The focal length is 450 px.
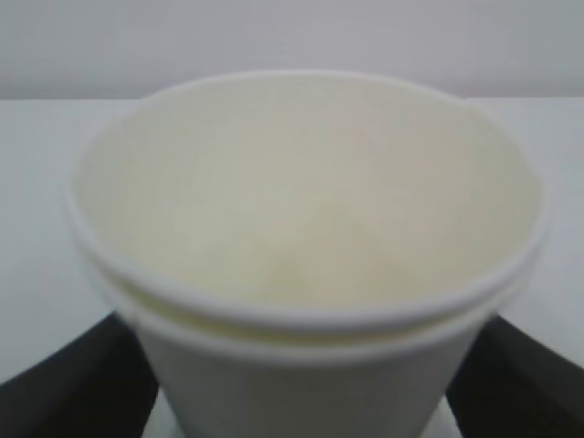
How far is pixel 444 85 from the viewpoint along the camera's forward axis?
1.080ft

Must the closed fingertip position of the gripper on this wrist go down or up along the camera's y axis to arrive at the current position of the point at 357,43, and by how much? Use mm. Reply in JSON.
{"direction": "up", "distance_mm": 142}

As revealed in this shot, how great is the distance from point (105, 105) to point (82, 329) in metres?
0.19

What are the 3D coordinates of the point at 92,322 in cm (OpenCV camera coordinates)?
(-6.5, 3.9, 14.7)

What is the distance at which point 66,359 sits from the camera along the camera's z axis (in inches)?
3.33

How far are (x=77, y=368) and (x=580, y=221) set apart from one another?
196 mm

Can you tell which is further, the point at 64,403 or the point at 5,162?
the point at 5,162

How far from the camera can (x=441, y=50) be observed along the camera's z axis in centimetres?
31.3

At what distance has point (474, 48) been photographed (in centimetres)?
31.3

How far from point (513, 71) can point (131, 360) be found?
0.32 m

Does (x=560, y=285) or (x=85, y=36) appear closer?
(x=560, y=285)

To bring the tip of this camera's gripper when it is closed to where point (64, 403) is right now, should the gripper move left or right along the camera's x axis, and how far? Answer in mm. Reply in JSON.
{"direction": "left", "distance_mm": 39}

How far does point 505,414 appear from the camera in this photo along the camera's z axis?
8.5cm

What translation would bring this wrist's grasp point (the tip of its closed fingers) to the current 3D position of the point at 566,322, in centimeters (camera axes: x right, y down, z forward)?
(8.7, 0.7, 2.7)

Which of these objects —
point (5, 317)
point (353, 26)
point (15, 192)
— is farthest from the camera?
point (353, 26)

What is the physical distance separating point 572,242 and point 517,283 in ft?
0.14

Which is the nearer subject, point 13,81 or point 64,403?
point 64,403

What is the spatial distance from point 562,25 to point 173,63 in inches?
10.47

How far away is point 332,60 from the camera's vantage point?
31.7 cm

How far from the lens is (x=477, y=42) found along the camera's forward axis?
1.017ft

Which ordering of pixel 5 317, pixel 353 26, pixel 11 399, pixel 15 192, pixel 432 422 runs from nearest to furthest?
pixel 11 399, pixel 432 422, pixel 5 317, pixel 15 192, pixel 353 26

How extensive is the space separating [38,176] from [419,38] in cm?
24.8

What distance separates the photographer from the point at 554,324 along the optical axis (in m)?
0.15

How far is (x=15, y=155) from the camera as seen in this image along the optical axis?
235 millimetres

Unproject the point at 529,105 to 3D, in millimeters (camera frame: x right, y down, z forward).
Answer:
(152, -63, 290)

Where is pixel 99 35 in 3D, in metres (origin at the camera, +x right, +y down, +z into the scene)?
(-0.130, -0.114, 0.306)

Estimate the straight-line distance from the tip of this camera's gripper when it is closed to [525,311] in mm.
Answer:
82
